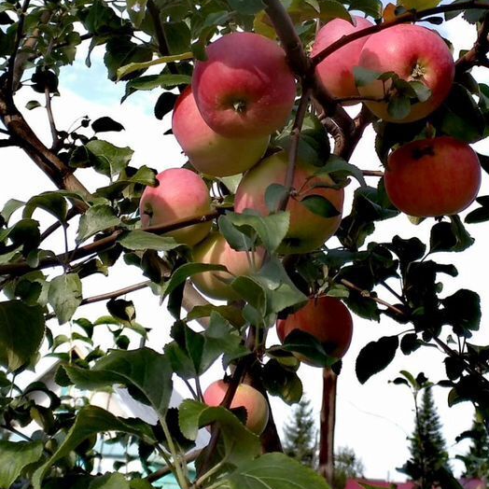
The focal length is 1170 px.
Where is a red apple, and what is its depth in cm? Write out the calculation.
Pixel: (300, 214)
Edges: (250, 170), (334, 232)
Apparent span = sqrt((334 - 250)^2 + (232 - 170)^2) = 104 px
Physical span ≈ 7.3 cm
Depth = focal length * physical span / apparent span = 1170 * 7.3 / 104 = 82.1 cm
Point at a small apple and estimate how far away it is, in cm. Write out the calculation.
Pixel: (244, 86)
Edges: (233, 32), (254, 136)
Apparent span = sqrt((254 - 233)^2 + (136 - 32)^2) = 106 px
Physical span ≈ 6.9 cm
Depth = focal length * physical span / apparent span = 1170 * 6.9 / 106 = 76.2 cm
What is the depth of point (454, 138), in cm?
85.9
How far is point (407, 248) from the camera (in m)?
0.974
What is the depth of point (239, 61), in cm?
74.3
